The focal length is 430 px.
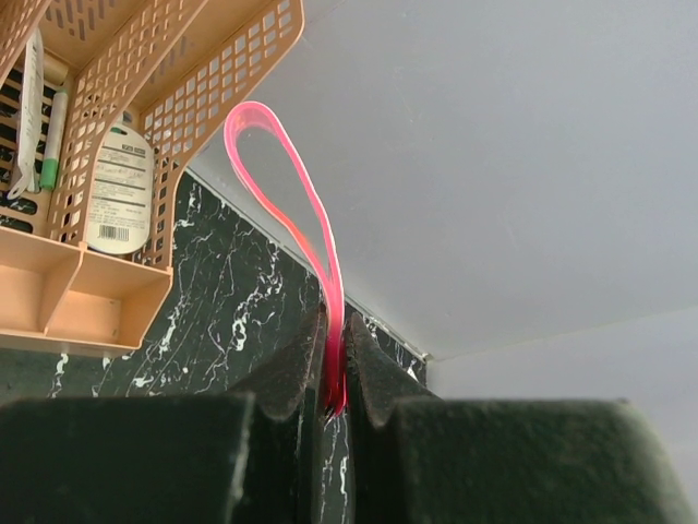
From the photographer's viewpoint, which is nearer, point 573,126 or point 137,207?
point 137,207

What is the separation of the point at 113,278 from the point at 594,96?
0.570m

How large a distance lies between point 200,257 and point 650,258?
2.364 feet

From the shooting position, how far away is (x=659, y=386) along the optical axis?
75.7 cm

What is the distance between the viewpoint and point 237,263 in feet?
2.001

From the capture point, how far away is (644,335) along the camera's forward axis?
81.5cm

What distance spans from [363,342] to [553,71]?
0.508m

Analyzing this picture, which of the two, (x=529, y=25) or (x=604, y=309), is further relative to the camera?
(x=604, y=309)

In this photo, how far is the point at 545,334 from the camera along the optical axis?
3.035 feet

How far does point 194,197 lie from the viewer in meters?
0.586

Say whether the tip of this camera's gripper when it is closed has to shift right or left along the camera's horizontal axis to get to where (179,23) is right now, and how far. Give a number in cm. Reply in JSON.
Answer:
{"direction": "left", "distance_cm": 13.0}

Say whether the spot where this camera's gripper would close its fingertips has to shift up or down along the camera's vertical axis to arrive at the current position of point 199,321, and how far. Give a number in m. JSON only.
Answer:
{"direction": "down", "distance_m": 0.051}

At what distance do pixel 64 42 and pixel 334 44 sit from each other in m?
0.286

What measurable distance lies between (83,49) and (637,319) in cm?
101.2

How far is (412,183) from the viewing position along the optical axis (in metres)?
0.635

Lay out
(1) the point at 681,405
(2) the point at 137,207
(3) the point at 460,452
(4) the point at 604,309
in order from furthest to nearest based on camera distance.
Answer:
(4) the point at 604,309
(1) the point at 681,405
(2) the point at 137,207
(3) the point at 460,452

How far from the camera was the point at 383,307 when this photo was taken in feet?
2.942

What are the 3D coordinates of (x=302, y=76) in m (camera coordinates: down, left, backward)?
(-0.227, 0.046, -0.514)

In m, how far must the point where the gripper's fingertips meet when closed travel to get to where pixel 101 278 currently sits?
0.329

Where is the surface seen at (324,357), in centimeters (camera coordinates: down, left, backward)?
(2.4, 0.4, -11.1)

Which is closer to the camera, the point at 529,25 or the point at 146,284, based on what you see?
the point at 146,284

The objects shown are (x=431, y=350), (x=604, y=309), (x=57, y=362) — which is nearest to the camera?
(x=57, y=362)

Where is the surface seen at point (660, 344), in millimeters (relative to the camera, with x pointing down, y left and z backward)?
(149, -598, -790)

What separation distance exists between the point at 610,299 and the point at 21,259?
0.905 metres

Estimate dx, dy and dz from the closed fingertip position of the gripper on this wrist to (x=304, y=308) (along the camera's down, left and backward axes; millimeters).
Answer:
(53, 58, -553)

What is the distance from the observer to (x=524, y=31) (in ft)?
1.495

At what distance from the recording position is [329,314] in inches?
5.19
